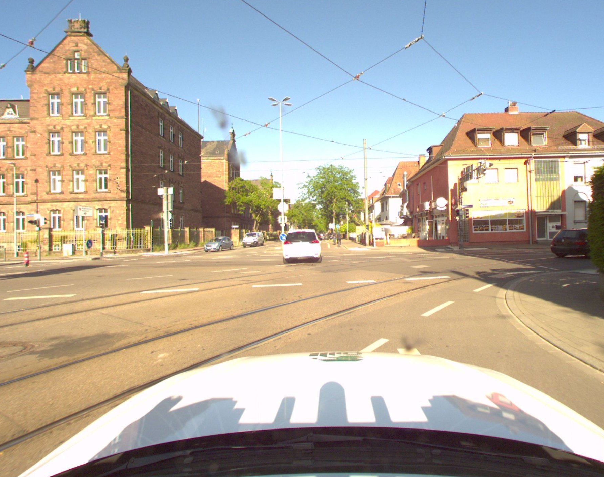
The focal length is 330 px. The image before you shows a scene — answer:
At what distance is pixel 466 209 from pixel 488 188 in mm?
2500

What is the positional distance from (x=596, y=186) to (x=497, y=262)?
353 inches

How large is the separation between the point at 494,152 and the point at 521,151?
2149 millimetres

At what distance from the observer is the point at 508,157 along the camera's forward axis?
25.7 meters

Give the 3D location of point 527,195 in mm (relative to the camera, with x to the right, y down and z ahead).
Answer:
(18979, -3508, 25647)

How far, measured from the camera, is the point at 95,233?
113ft

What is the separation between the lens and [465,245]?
25.9 metres

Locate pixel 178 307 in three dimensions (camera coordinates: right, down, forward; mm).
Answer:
(-2503, 1389, 7030)

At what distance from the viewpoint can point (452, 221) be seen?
26.3 metres

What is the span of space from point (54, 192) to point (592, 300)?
138 feet

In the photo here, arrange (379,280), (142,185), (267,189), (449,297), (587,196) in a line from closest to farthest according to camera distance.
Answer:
(587,196) → (449,297) → (379,280) → (142,185) → (267,189)

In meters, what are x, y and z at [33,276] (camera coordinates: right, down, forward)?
(-10.46, 1.45, 13.96)

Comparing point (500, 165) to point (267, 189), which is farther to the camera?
point (267, 189)

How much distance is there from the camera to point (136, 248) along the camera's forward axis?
35742 mm

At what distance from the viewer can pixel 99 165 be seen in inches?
1347

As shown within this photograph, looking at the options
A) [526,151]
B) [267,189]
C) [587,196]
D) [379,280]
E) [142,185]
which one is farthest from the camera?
[267,189]

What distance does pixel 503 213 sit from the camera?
85.2 feet

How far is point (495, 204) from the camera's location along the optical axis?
1019 inches

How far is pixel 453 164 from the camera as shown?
26275 millimetres

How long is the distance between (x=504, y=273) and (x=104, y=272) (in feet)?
50.9

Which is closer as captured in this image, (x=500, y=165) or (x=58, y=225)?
(x=500, y=165)

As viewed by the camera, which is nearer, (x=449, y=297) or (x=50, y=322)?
(x=50, y=322)

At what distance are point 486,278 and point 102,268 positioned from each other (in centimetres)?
1638
